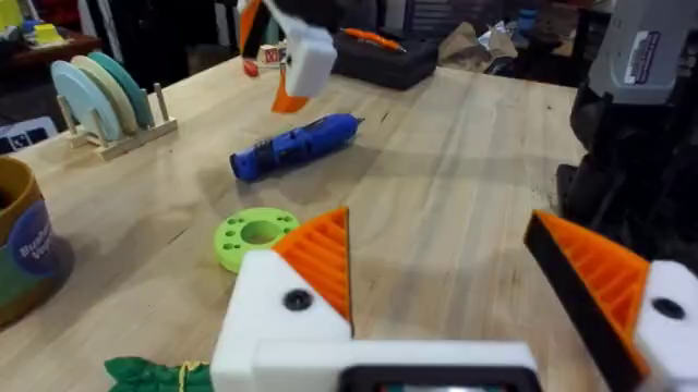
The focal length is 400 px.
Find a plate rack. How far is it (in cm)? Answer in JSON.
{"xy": [140, 138], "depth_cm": 57.2}
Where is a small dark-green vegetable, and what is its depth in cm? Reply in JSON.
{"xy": [153, 375], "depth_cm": 27.6}
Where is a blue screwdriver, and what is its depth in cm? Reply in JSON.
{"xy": [295, 147], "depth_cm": 52.5}
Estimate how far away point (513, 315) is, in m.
0.35
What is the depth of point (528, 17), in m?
1.70
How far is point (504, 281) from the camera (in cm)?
38.7
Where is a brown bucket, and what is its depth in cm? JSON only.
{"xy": [22, 256], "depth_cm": 30.9}
